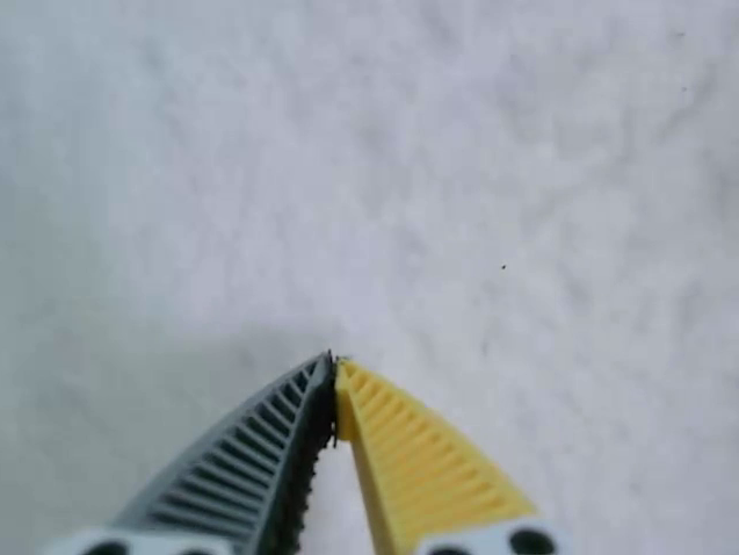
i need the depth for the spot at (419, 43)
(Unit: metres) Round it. Close to 0.16 m.
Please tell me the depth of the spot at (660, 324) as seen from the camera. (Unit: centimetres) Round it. Close to 14 cm.
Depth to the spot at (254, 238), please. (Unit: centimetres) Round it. 15 cm.
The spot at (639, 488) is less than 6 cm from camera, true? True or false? false
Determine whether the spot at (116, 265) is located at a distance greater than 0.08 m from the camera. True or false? true
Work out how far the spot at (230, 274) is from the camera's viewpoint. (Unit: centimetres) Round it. About 15 cm from the camera.
